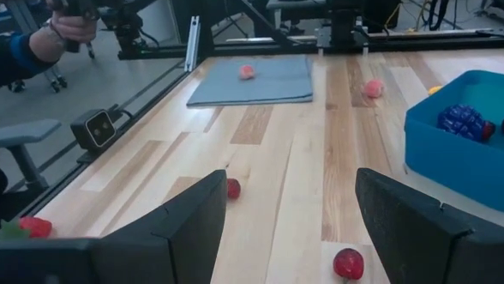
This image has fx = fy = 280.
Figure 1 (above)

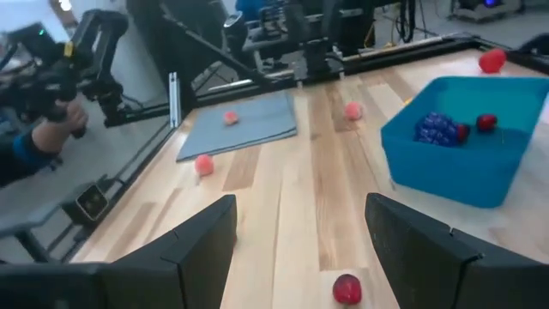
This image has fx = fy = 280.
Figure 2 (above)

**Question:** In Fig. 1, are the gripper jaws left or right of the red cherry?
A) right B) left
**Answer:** B) left

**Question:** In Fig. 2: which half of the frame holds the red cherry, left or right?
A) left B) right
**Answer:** B) right

